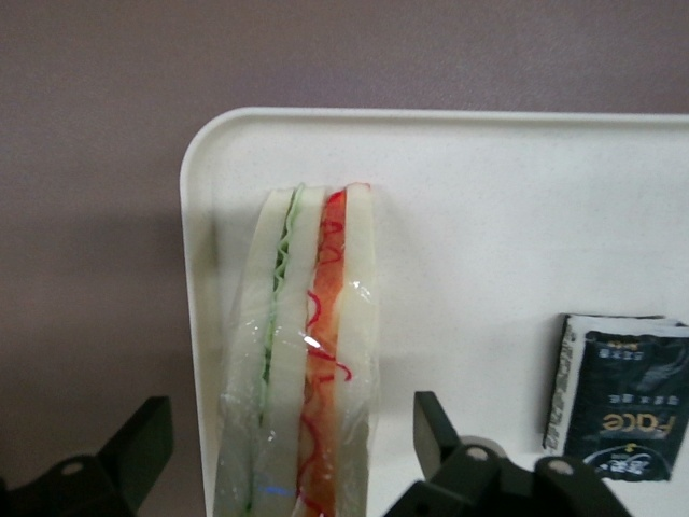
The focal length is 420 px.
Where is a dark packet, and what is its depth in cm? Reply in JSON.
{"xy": [619, 404], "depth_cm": 19.2}
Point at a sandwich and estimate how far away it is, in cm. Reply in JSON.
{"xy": [301, 355], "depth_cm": 12.8}
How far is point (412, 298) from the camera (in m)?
0.209
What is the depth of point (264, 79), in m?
0.190
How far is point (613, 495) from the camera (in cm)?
9.0
